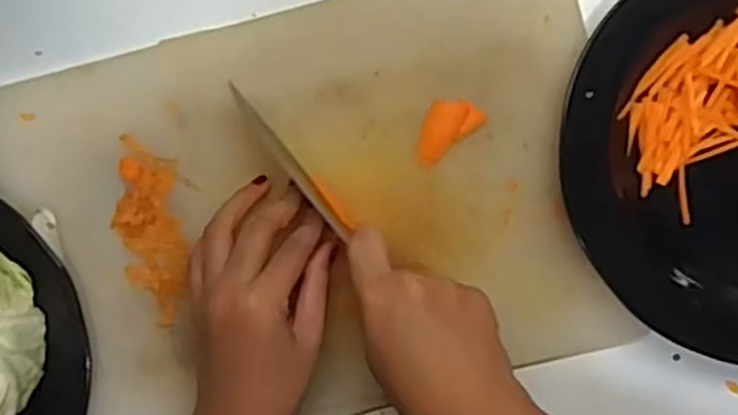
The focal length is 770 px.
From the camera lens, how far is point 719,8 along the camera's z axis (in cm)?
42.8

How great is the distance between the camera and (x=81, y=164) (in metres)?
0.447

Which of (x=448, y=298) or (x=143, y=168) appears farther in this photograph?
(x=143, y=168)

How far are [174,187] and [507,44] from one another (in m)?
0.207

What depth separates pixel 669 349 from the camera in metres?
0.456

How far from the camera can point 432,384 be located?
36.5 cm

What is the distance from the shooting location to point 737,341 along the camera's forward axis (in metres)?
0.422

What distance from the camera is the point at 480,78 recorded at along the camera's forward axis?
43.7 centimetres

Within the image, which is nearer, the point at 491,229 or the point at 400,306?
the point at 400,306

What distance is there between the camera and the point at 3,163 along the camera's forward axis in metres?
0.452

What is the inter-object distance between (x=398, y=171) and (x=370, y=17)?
91mm

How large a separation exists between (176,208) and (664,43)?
0.947 ft

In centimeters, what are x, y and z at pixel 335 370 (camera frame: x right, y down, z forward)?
(-2.0, 9.5, 45.1)

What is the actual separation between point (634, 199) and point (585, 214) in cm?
3.0

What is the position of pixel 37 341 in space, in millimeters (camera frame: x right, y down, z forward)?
(-186, 75, 420)

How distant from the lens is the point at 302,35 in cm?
44.4

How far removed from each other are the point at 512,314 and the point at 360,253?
0.100 meters

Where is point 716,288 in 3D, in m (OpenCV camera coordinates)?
(0.189, 0.044, 0.432)

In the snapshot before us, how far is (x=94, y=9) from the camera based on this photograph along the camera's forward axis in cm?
45.3

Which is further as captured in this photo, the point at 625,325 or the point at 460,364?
the point at 625,325
